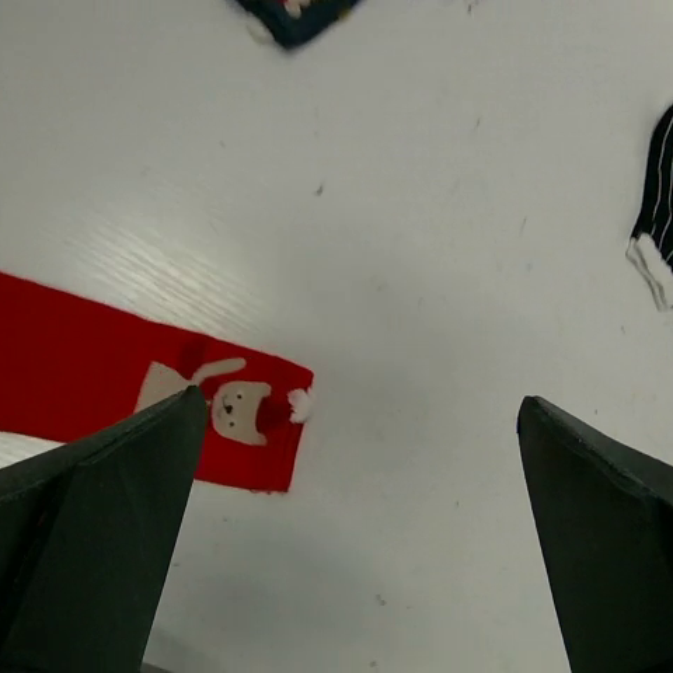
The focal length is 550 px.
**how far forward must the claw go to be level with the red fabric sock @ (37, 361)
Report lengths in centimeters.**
10.2

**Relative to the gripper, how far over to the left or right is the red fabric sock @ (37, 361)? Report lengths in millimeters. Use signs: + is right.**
-190

